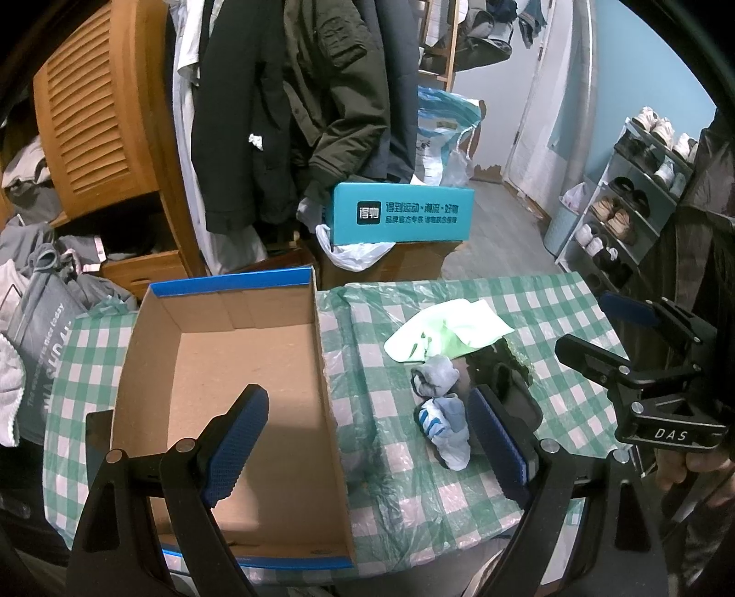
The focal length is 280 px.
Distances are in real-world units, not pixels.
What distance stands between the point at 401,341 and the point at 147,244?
2.884ft

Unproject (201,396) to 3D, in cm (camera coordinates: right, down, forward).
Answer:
(-21.9, 11.5, 31.7)

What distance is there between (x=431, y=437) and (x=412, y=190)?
0.491 metres

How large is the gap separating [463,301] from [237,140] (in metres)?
0.527

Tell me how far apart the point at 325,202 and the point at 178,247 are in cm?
49.6

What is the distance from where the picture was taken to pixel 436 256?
733mm

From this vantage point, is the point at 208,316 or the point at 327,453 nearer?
the point at 327,453

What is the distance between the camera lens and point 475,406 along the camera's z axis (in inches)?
3.97

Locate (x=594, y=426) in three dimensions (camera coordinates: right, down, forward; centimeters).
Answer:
(38.5, 19.8, 32.7)

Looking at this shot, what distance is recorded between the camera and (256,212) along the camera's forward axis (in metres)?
0.581

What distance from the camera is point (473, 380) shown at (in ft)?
1.080

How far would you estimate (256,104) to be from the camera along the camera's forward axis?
0.432 meters

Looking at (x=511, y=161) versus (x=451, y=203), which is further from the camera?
(x=511, y=161)

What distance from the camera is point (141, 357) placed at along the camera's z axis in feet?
0.828

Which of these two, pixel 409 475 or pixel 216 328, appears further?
pixel 216 328

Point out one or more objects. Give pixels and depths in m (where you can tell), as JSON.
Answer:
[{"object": "grey rolled sock", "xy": [434, 375], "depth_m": 0.320}, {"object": "shoe rack", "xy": [643, 193]}, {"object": "blue-and-white sock roll", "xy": [444, 430], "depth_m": 0.291}, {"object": "pale green cloth", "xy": [448, 333], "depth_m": 0.382}, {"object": "empty blue-edged cardboard box", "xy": [225, 404]}]

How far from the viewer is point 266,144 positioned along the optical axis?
1.615ft

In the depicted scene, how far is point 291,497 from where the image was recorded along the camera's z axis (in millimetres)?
257
